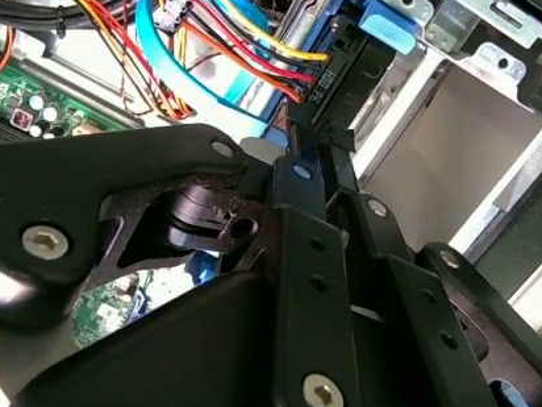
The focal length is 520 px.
Which is closer to the camera if you compare the spot at x=521, y=256 and the spot at x=282, y=12?
=> spot at x=521, y=256
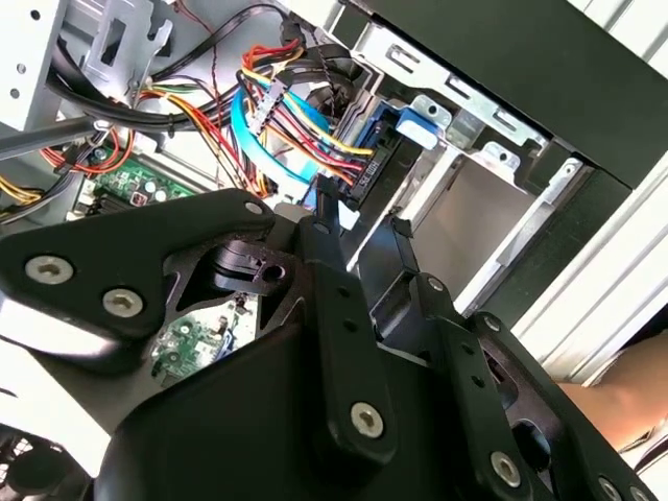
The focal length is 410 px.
Which is closer to the camera if you compare the spot at x=135, y=251 and the spot at x=531, y=63?
=> spot at x=135, y=251
